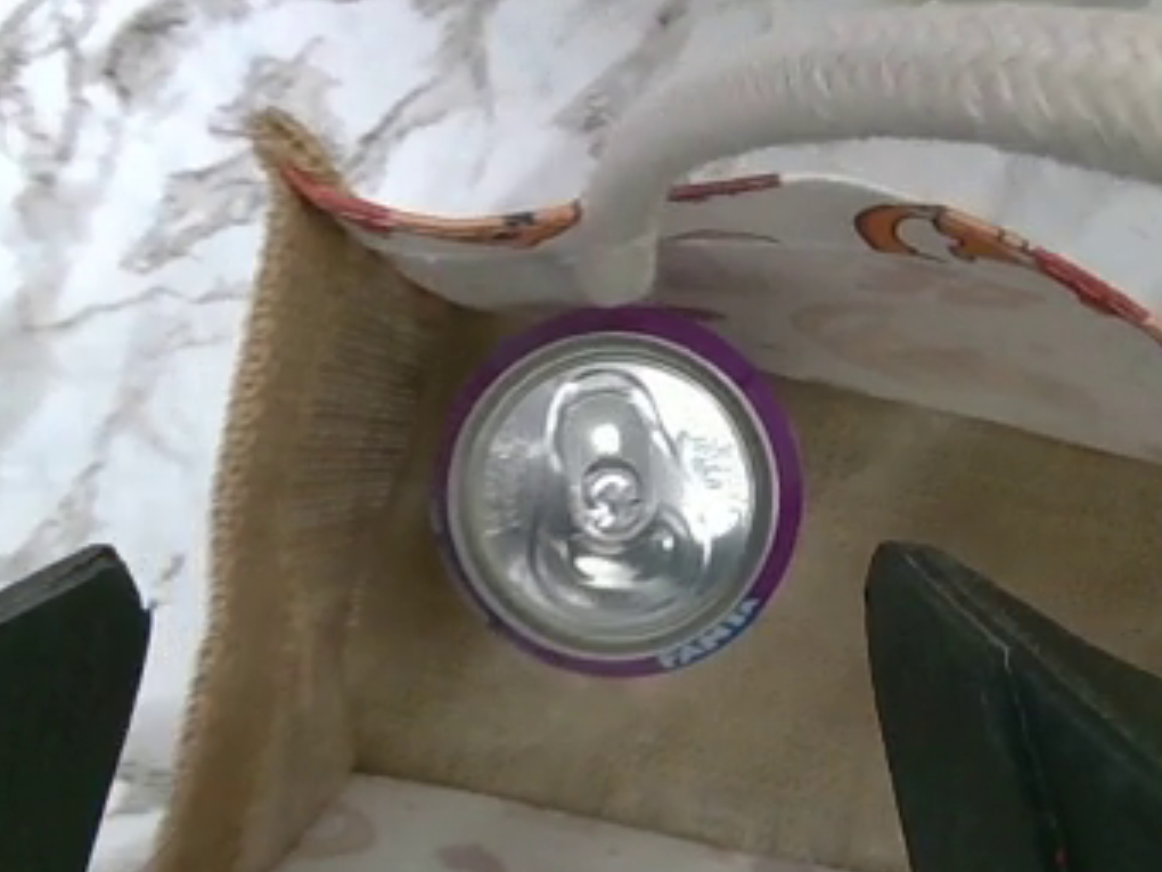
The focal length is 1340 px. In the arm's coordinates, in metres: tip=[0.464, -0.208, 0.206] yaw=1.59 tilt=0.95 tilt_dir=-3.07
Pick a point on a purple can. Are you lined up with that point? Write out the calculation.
Purple can: pixel (620, 497)
Going straight down, the gripper lands at: (557, 550)
Error right in the picture ≈ 0.010 m
Error up in the picture ≈ 0.009 m
Picture right, in the arm's axes = (cos(yaw), sin(yaw)) = (cos(1.59), sin(1.59)) = (-0.019, 1.000)
Picture up, in the arm's axes = (-sin(yaw), cos(yaw)) = (-1.000, -0.019)
Move = error right × picture right + error up × picture up = 0.010 × (-0.019, 1.000) + 0.009 × (-1.000, -0.019) = (-0.009, 0.010) m
New position = tip + move = (0.464, -0.208) + (-0.009, 0.010) = (0.455, -0.198) m
Distance to move = √((-0.009)² + 0.010²) = 0.013 m
Lined up (within 0.02 m)? 0.013 < 0.02, so yes
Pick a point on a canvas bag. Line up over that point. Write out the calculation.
Canvas bag: pixel (316, 466)
Going straight down, the gripper lands at: (557, 550)
Error right in the picture ≈ -0.039 m
Error up in the picture ≈ 0.015 m
Picture right, in the arm's axes = (cos(yaw), sin(yaw)) = (cos(1.59), sin(1.59)) = (-0.019, 1.000)
Picture up, in the arm's axes = (-sin(yaw), cos(yaw)) = (-1.000, -0.019)
Move = error right × picture right + error up × picture up = -0.039 × (-0.019, 1.000) + 0.015 × (-1.000, -0.019) = (-0.014, -0.039) m
New position = tip + move = (0.464, -0.208) + (-0.014, -0.039) = (0.450, -0.247) m
Distance to move = √((-0.014)² + (-0.039)²) = 0.041 m
Already lined up (within 0.02 m)? 0.041 ≥ 0.02, so no
